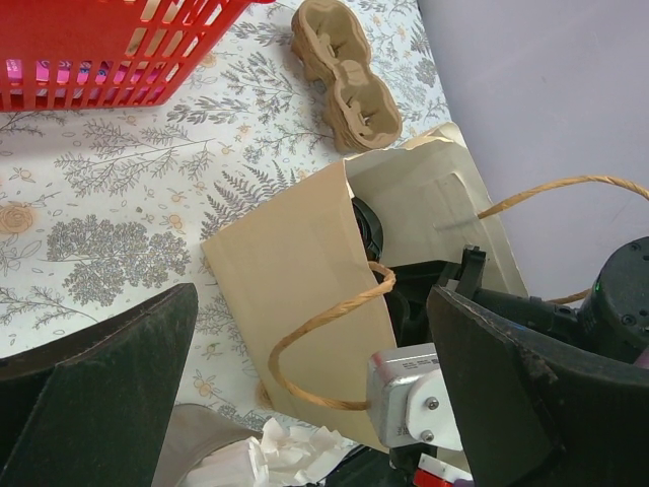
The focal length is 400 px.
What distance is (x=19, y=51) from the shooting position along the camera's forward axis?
27.7cm

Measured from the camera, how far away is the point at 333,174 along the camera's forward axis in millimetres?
236

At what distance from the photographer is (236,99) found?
1.653ft

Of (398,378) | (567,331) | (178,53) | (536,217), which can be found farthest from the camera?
(536,217)

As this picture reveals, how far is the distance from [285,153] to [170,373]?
43.6 centimetres

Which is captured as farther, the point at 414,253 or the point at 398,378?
the point at 414,253

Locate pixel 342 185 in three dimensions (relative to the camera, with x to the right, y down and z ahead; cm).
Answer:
(1.5, -3.6, 23.2)

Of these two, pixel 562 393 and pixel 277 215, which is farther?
pixel 277 215

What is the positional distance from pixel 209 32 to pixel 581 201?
0.61m

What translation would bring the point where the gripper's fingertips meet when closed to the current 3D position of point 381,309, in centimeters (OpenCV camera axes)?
(4.3, 2.2, 10.2)

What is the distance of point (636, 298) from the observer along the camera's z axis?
0.523 feet

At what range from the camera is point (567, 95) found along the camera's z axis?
62.5cm

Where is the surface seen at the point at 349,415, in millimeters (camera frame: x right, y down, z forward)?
(27, 139, 329)

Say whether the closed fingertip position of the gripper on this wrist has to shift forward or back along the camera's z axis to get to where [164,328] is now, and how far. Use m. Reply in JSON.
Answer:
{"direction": "back", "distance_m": 0.029}

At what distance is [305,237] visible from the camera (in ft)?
0.92

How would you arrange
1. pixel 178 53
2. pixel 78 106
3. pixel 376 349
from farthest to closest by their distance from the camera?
pixel 78 106
pixel 178 53
pixel 376 349

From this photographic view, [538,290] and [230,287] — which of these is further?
[538,290]

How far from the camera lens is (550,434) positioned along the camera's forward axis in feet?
0.24

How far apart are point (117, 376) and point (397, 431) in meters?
0.14

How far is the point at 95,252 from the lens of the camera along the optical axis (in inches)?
15.20

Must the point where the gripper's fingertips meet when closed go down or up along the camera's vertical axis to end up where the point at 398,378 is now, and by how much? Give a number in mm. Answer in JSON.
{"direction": "down", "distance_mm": 40}

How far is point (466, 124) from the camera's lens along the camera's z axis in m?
0.77

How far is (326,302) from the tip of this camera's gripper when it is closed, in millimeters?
148

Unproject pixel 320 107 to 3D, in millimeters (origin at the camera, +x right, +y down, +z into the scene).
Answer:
(6, -203, 577)

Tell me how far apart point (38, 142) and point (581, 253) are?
765 mm

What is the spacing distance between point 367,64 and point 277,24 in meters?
0.14

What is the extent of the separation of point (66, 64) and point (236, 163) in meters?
0.20
